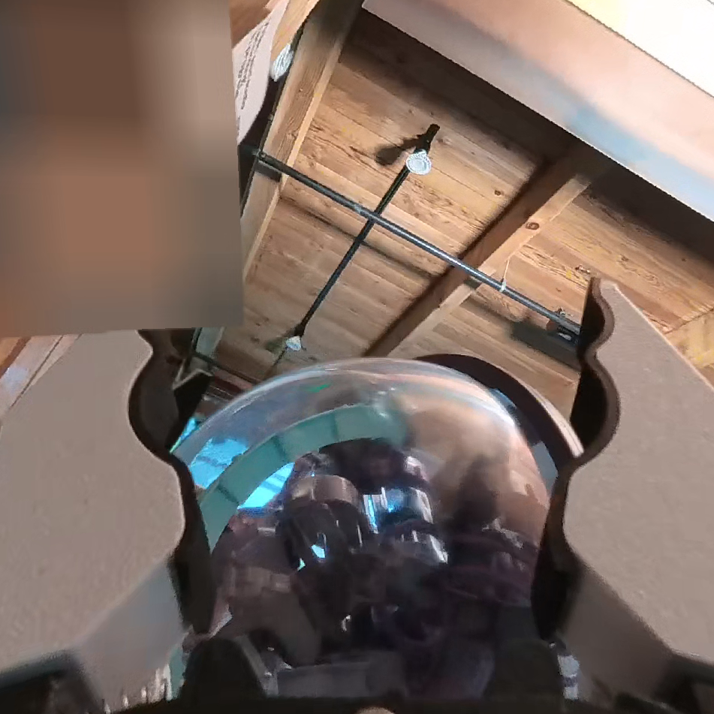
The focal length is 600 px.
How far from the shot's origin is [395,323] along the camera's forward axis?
14.444 feet

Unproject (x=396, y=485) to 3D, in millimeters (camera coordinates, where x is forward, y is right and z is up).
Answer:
(145, 10, -30)

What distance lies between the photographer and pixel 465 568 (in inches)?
5.30

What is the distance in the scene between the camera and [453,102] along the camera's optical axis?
275.2cm

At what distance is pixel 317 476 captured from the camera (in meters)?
0.149

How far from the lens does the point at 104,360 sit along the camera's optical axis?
0.332ft

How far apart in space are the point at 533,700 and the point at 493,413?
0.103 meters

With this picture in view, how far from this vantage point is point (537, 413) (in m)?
0.154

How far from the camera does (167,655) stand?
7.5cm

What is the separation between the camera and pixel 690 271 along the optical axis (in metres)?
3.088

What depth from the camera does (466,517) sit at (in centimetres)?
14.0

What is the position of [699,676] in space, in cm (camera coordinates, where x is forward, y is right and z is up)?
(6.0, 3.3, -3.1)

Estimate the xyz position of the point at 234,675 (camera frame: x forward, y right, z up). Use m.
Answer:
(0.060, -0.012, -0.030)
